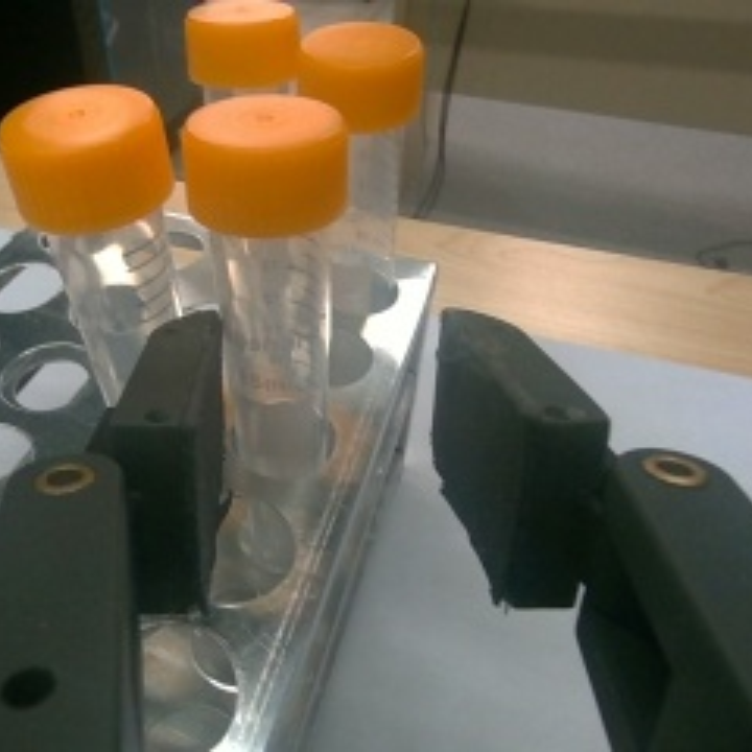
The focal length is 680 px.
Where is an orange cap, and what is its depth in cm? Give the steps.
Pixel: (79, 139)
Opposite edges: (7, 176), (163, 142)
Size in pixels = sqrt((163 - 7)**2 + (176 - 142)**2) = 160 px
Actual size ~ 2.0 cm
Distance from the camera = focal length * actual size / size in pixels = 680 * 2.0 / 160 = 8.5 cm
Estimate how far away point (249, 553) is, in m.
0.101
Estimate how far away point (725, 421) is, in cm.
22.2
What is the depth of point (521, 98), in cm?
127.2
